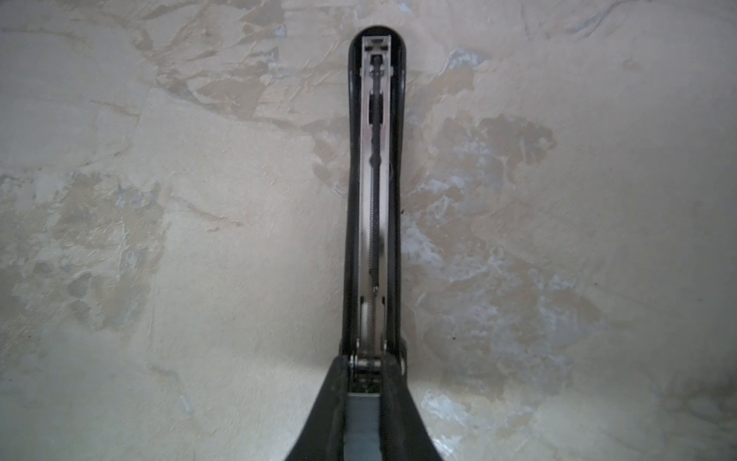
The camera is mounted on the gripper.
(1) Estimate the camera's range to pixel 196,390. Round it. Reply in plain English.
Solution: The distance from the camera to pixel 196,390 comes out to 5 in.
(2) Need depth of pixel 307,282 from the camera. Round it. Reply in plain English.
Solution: The distance between the lens and pixel 307,282 is 5 in.
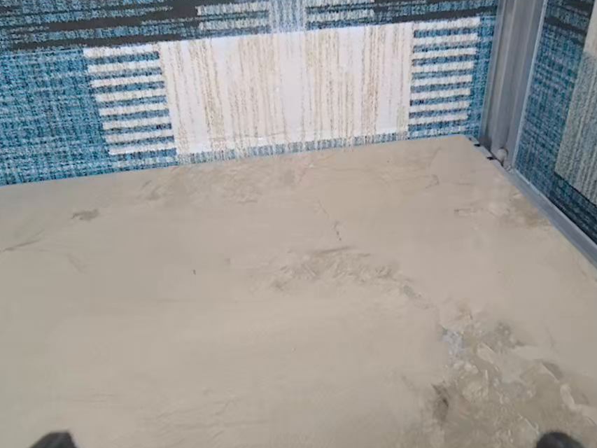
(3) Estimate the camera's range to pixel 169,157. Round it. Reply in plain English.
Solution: The distance from the camera to pixel 169,157 comes out to 20 in.
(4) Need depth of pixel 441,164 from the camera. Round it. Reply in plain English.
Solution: The distance between the lens and pixel 441,164 is 18 in.
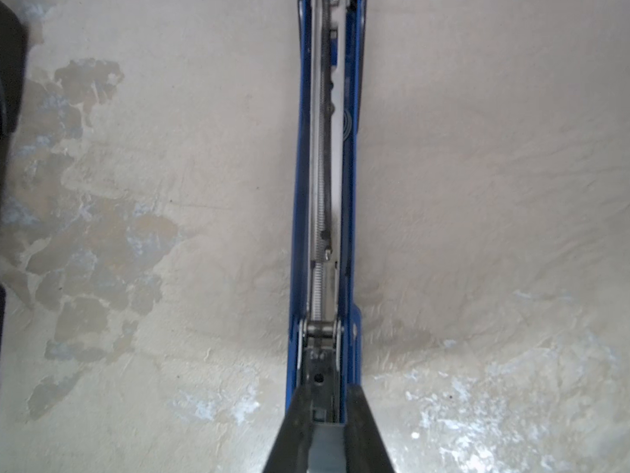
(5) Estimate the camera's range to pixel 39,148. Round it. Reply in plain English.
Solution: The distance from the camera to pixel 39,148 comes out to 6 in.
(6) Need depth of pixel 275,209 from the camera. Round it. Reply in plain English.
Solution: The distance between the lens and pixel 275,209 is 6 in.
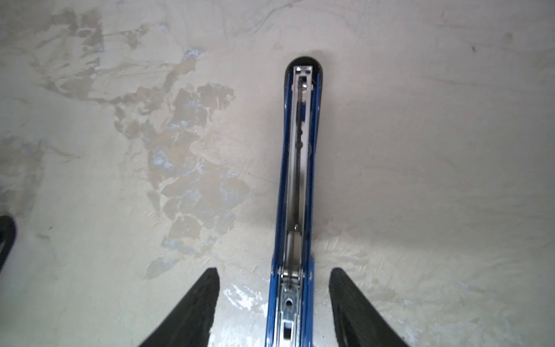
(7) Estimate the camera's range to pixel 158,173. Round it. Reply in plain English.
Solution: The distance from the camera to pixel 158,173 comes out to 7 in.
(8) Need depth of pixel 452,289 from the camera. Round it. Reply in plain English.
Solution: The distance between the lens and pixel 452,289 is 5 in.
